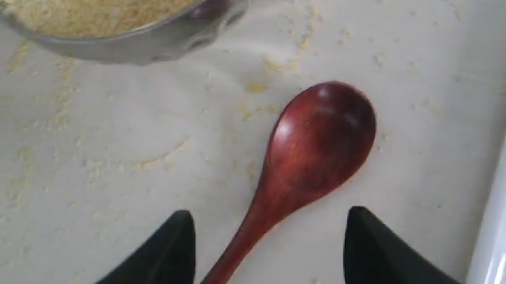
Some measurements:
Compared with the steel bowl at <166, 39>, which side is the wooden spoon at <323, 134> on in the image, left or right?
right
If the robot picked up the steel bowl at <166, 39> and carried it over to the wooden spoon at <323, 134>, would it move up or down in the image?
down
